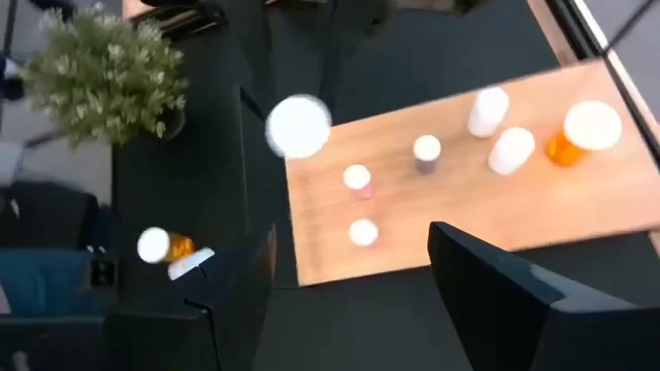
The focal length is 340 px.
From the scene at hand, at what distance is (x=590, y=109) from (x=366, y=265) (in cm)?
27.3

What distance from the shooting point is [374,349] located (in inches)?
15.78

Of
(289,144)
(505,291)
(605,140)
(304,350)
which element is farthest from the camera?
(304,350)

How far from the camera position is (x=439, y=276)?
9.8 cm

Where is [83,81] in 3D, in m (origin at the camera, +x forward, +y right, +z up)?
(0.396, -0.293, 0.121)

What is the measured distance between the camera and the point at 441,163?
40.1cm

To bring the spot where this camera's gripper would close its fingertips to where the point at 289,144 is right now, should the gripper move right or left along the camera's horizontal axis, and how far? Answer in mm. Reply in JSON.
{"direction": "left", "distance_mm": 27}

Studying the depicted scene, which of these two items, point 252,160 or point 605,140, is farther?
point 252,160

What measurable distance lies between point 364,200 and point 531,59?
0.987ft

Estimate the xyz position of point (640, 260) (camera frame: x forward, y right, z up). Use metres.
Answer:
(0.358, 0.337, -0.083)

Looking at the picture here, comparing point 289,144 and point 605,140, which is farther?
point 605,140

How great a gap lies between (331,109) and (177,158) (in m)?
0.459

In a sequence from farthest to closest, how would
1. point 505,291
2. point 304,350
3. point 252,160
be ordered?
point 252,160, point 304,350, point 505,291

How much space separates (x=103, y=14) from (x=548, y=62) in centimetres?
57.5

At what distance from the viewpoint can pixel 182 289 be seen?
6.5 cm

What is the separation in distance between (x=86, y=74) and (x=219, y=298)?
453 mm

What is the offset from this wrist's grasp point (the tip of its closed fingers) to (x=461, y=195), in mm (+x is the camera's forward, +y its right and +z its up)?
(275, 142, 5)

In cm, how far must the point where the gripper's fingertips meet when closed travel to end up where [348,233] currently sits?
30.0

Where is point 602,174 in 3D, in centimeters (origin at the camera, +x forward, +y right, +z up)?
(35.3, 29.3, 0.9)

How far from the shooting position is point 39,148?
1.172 m

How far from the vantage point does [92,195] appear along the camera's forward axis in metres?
1.111

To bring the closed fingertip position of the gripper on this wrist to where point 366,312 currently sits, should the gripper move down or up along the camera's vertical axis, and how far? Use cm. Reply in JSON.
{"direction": "down", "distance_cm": 14.2}

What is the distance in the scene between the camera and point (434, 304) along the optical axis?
0.398 m

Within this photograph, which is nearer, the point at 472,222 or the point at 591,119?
the point at 591,119

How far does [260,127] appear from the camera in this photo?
0.537 metres

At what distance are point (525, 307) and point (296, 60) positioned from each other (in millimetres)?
549

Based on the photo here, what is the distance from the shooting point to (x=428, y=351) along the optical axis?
38.6cm
